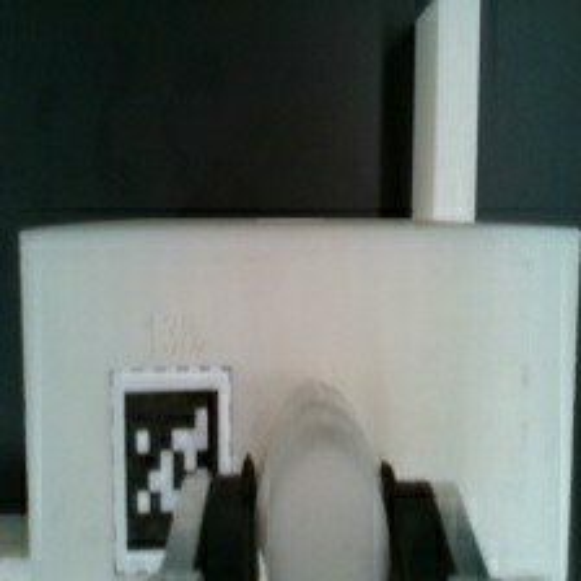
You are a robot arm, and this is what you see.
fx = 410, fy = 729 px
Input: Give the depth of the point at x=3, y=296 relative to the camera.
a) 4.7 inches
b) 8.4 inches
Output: b)
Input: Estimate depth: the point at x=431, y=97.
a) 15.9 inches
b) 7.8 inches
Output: b)
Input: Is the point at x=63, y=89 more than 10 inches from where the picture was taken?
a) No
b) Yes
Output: a)
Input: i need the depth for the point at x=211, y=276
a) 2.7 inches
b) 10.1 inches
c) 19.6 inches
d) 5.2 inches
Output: d)
